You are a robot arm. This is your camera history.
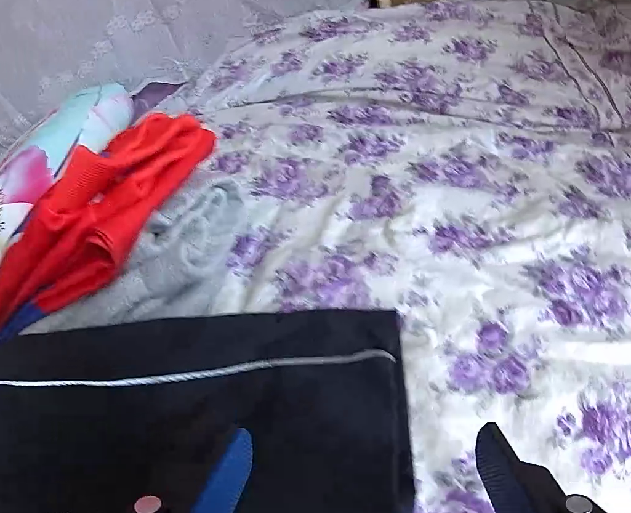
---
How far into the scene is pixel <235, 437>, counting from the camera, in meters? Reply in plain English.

That's 0.089 m.

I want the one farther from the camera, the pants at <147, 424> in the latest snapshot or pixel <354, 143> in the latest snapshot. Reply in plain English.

Pixel <354, 143> in the latest snapshot, it's more distant.

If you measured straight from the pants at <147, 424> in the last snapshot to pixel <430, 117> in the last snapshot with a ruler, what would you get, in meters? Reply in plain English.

Best guess: 0.365 m.

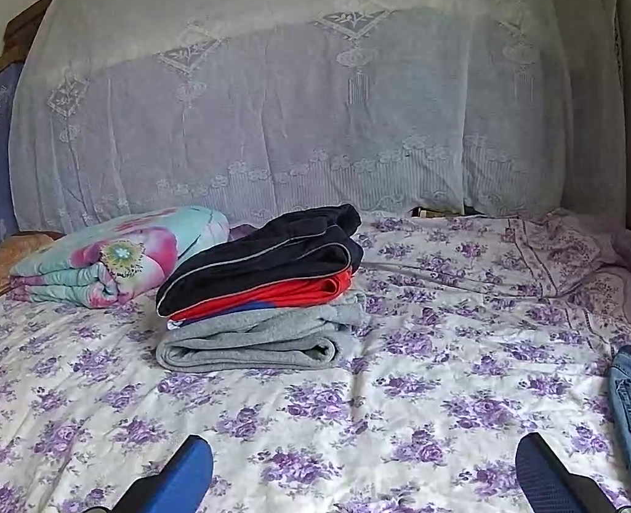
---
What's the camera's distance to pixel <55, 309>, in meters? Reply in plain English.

0.624 m, roughly.

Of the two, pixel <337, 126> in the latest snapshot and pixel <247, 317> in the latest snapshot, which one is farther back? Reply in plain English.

That would be pixel <337, 126> in the latest snapshot.

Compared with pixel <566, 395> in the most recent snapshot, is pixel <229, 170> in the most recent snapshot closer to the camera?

nope

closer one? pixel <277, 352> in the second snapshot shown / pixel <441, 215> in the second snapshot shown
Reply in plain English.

Should be pixel <277, 352> in the second snapshot shown.

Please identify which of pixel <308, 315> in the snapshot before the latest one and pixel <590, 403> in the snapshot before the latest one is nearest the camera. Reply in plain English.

Pixel <590, 403> in the snapshot before the latest one is nearer.

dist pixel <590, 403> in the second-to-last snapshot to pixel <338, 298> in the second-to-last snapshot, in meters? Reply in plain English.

Estimated: 0.154 m.

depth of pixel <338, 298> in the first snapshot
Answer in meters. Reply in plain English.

0.226 m.

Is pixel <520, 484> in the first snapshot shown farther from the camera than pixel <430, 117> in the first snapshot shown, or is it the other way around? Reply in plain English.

Pixel <430, 117> in the first snapshot shown lies farther out.

